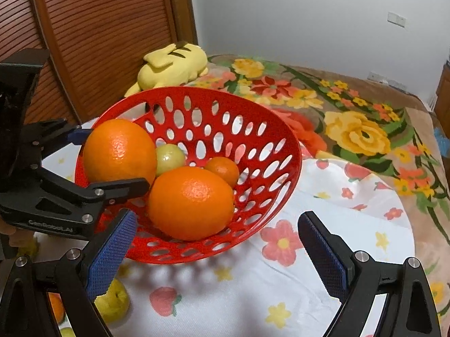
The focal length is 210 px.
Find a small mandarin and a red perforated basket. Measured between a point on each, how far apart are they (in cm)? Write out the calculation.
Small mandarin: at (222, 169), depth ≈ 25.0 cm
Red perforated basket: at (267, 137), depth ≈ 23.9 cm
Difference across the image ≈ 6.3 cm
Depth difference = 25.0 - 23.9 = 1.1 cm
Total distance = √(difference across the image² + depth difference²) = √(6.3² + 1.1²) = 6.4 cm
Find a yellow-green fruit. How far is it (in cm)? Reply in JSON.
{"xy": [170, 158], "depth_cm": 26.6}
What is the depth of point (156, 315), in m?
0.163
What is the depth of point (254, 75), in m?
1.100
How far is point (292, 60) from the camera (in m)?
1.778
